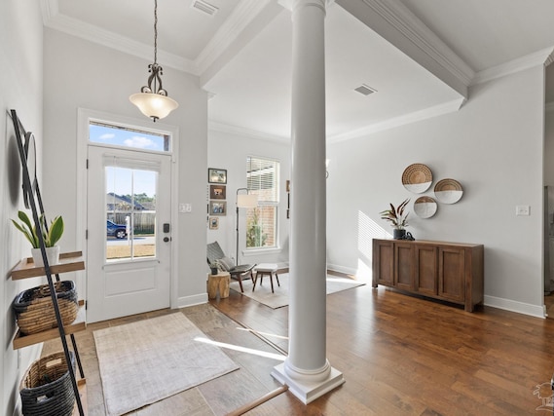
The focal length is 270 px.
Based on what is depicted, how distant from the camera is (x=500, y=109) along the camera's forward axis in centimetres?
366

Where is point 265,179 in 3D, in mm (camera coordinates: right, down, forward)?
(-260, -631, 6019)

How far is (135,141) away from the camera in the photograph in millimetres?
3301

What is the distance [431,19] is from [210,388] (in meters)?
3.93

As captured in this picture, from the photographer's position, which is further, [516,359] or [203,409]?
[516,359]

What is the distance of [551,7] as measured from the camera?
101 inches

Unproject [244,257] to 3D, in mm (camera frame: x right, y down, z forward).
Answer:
(-663, 1023, 5581)

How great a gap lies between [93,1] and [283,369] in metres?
3.68

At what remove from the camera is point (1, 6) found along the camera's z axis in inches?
49.8

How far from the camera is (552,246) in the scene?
14.7 feet

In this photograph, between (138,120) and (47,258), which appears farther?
(138,120)

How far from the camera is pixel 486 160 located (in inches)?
150

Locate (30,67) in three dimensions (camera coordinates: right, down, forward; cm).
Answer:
(-186, -106, 204)

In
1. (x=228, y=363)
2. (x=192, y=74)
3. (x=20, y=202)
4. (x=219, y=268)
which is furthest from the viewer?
(x=219, y=268)

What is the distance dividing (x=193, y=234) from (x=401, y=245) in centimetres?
315

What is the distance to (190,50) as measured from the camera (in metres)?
3.29

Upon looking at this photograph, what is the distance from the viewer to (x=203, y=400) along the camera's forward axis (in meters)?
1.85

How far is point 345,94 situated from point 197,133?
2173mm

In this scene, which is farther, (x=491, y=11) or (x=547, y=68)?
(x=547, y=68)

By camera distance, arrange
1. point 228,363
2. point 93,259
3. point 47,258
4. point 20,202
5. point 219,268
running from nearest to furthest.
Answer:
point 47,258 → point 20,202 → point 228,363 → point 93,259 → point 219,268

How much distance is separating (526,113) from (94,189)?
5.33 meters

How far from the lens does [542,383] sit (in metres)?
2.03

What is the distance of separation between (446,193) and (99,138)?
15.8 ft
